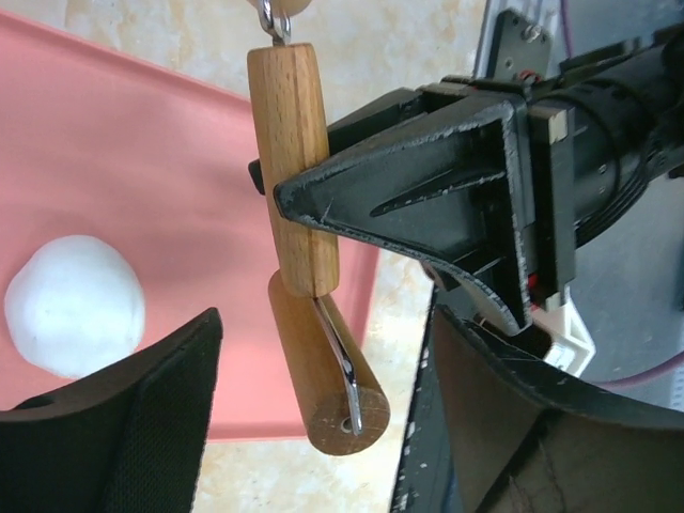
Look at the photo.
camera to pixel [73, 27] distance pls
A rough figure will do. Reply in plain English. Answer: The distance from the camera to pixel [73, 27] is 0.25 meters.
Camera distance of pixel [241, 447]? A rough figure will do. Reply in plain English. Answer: The photo places pixel [241, 447] at a depth of 0.32 meters.
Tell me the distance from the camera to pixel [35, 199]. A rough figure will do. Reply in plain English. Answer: Along the camera's viewing axis, pixel [35, 199] is 0.24 meters out.
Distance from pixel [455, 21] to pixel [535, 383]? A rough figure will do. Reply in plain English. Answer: Pixel [535, 383] and pixel [455, 21] sit about 0.38 meters from each other.
